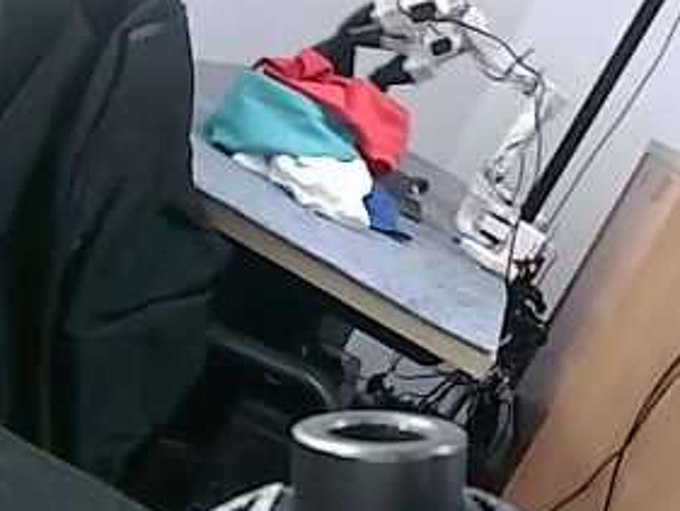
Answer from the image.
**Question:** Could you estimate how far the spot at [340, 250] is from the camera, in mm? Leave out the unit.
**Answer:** 897

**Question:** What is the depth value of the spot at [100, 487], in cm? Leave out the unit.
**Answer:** 40.9

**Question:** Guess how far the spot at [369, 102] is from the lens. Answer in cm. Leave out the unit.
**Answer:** 102.3

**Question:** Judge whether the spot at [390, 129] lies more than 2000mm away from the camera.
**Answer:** no

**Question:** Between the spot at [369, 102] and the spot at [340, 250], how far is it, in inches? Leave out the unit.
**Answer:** 7.4

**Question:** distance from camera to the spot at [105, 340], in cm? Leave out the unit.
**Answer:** 74.0

